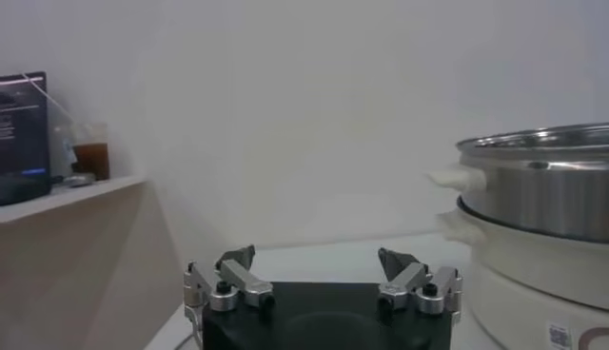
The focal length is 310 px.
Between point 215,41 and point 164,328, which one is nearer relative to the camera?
point 164,328

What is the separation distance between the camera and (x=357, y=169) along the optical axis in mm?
692

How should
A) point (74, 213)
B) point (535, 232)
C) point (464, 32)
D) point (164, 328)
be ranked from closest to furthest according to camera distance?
point (535, 232)
point (164, 328)
point (464, 32)
point (74, 213)

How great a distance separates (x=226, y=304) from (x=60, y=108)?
79.7cm

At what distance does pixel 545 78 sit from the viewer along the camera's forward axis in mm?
628

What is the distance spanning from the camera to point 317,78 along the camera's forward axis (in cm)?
66.8

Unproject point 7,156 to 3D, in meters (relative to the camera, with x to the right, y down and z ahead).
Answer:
(-0.659, -0.044, 0.684)

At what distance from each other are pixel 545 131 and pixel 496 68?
0.261m

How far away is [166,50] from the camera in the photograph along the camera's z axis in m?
0.686

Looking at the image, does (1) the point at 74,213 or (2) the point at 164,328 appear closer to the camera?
(2) the point at 164,328

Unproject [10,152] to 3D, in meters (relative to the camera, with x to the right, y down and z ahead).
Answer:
(-0.650, -0.052, 0.683)

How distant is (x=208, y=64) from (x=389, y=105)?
1.318ft

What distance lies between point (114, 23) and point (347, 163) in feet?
1.974

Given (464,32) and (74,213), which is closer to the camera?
(464,32)

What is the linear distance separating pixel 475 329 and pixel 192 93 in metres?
0.671

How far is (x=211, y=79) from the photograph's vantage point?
2.255 feet

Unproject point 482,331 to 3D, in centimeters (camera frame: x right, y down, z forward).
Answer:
(21.3, 18.7, 37.4)

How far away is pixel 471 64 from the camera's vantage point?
63.7 cm

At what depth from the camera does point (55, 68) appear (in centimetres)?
71.5

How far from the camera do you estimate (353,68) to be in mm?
658

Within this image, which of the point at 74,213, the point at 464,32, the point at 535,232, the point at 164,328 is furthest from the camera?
the point at 74,213

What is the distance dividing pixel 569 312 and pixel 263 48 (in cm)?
64.3

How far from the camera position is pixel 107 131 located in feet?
2.318
